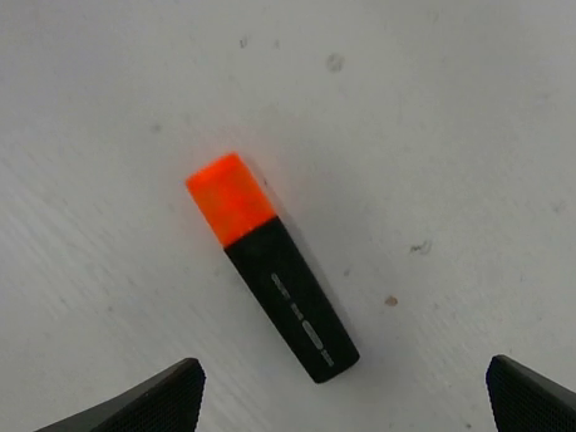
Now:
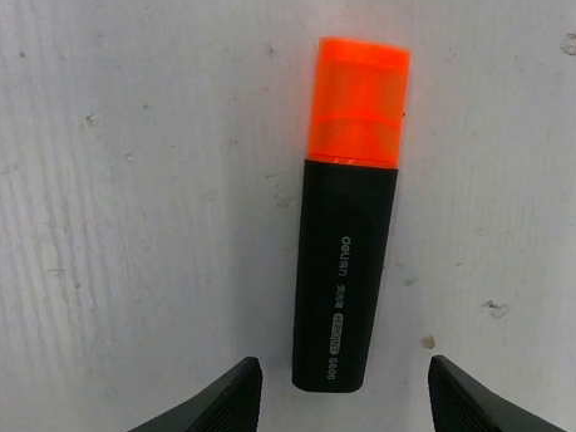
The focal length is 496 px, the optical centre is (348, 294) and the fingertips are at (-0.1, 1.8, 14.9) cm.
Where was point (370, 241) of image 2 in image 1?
[295, 266]
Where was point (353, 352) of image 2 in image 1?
[336, 340]
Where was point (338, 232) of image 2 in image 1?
[269, 274]
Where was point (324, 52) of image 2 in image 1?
[190, 186]
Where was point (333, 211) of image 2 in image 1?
[259, 263]
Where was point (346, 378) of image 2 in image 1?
[345, 359]
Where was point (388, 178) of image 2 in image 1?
[275, 225]
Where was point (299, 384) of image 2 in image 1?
[317, 381]
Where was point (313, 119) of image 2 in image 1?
[211, 224]
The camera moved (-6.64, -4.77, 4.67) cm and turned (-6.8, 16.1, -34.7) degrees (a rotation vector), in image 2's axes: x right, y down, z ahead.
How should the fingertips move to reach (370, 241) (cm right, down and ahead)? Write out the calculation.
In image 1: (295, 266)
Lens distortion: small
With the camera's turn undone = (295, 266) rotated by (6.8, -16.1, 34.7) degrees = (199, 135)
Parallax in x = 199 - 370 = -171 px
Pixels from centre = 199 - 348 = -149 px
Depth = (focal length * move right - pixels from centre * move ahead) / parallax = (496 * (-6.64) - (-149) * 4.67) / (-171) = (-3293.44 - (-695.83)) / (-171) = -2597.61 / (-171) = 15.2 cm
Right of the camera = (x - centre x) * depth / focal length = (370 - 348) * 15.2 / 496 = 0.7 cm
Down from the camera = (y - centre y) * depth / focal length = (241 - 294) * 15.2 / 496 = -1.6 cm
From the fingertips = (right, down, depth) - fingertips = (0.7, -1.6, 15.2) - (-0.1, 1.8, 14.9) = (0.8, -3.4, 0.3) cm
Would the fingertips close on that exact spot? no
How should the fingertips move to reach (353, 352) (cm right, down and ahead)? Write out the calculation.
In image 1: (336, 340)
Lens distortion: small
With the camera's turn undone = (336, 340) rotated by (6.8, -16.1, 34.7) degrees = (193, 227)
Parallax in x = 193 - 353 = -160 px
Pixels from centre = 193 - 348 = -155 px
Depth = (focal length * move right - pixels from centre * move ahead) / parallax = (496 * (-6.64) - (-155) * 4.67) / (-160) = (-3293.44 - (-723.85)) / (-160) = -2569.59 / (-160) = 16.1 cm
Right of the camera = (x - centre x) * depth / focal length = (353 - 348) * 16.1 / 496 = 0.2 cm
Down from the camera = (y - centre y) * depth / focal length = (352 - 294) * 16.1 / 496 = 1.9 cm
From the fingertips = (right, down, depth) - fingertips = (0.2, 1.9, 16.1) - (-0.1, 1.8, 14.9) = (0.3, 0.1, 1.2) cm
Would the fingertips close on that exact spot? maybe
